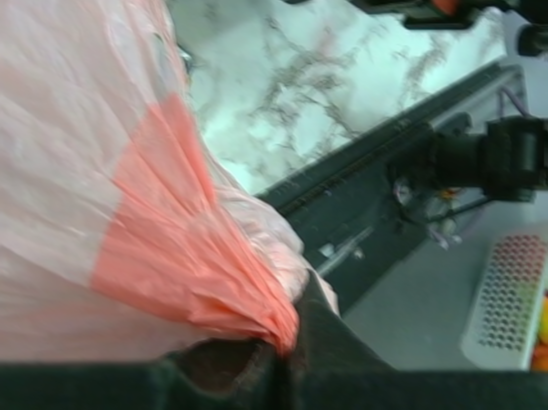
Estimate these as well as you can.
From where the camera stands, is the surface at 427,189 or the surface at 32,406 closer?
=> the surface at 32,406
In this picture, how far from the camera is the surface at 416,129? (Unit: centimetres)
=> 57.3 cm
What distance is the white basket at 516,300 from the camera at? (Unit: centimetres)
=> 63.1 cm
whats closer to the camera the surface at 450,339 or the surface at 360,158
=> the surface at 360,158
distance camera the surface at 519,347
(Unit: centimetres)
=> 59.1 cm
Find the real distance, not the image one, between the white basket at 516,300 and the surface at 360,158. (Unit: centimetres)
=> 31.5 cm
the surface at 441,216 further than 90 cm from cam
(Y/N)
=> N
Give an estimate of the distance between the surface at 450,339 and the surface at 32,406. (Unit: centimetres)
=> 68.8 cm
